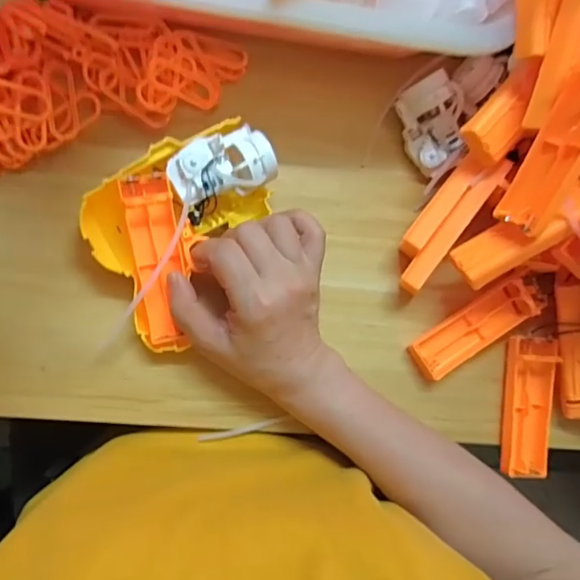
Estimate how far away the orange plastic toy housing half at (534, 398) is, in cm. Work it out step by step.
Edge pixels: (535, 336), (522, 478)
Physical span ≈ 11.2 cm
Span in pixels = √((535 - 522)² + (478 - 336)²) = 143 px
Focal length ≈ 520 px
Depth = focal length × physical span / span in pixels = 520 × 11.2 / 143 = 40.7 cm
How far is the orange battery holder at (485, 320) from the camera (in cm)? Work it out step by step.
Edge pixels: (416, 365), (538, 284)
Physical span ≈ 11.3 cm
Span in pixels = √((538 - 416)² + (365 - 284)²) = 146 px
Depth = focal length × physical span / span in pixels = 520 × 11.3 / 146 = 40.2 cm
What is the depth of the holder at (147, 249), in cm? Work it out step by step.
Edge pixels: (148, 174), (167, 349)
Physical span ≈ 11.9 cm
Span in pixels = √((167 - 148)² + (349 - 174)²) = 176 px
Depth = focal length × physical span / span in pixels = 520 × 11.9 / 176 = 35.2 cm
